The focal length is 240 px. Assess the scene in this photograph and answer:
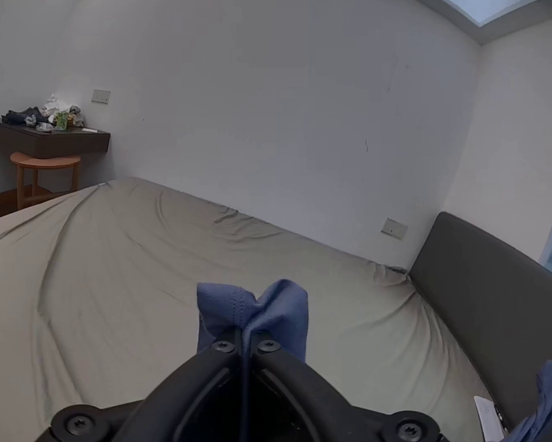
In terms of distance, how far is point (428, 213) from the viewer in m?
1.390

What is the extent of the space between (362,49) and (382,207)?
3.216ft

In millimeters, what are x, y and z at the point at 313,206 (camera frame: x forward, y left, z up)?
(1415, -227, 89)

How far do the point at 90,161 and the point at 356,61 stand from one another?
1942 mm

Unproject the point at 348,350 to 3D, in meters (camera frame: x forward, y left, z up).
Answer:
(0.630, -0.226, -0.386)

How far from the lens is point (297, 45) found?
45.17 inches

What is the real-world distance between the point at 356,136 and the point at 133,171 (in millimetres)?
1444

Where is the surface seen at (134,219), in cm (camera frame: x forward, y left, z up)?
(88.6, 59.7, 0.9)

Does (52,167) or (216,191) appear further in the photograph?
(216,191)

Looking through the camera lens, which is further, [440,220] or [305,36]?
[440,220]

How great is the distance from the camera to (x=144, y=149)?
134.1cm

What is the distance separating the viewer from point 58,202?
28.59 inches

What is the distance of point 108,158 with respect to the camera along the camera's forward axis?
4.464ft

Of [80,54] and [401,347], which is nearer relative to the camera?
[401,347]

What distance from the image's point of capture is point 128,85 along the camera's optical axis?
1.213m

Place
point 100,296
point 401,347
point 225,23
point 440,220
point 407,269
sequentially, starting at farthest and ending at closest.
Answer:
point 407,269 > point 440,220 > point 225,23 > point 401,347 > point 100,296

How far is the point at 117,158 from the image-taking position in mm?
1360

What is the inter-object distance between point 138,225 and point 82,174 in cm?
113.8

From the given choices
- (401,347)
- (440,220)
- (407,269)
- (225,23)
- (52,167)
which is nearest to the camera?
(401,347)

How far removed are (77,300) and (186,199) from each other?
97.5cm

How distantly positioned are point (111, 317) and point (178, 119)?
1231 mm

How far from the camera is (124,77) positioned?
1.196 metres

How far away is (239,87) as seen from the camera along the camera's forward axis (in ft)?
4.037
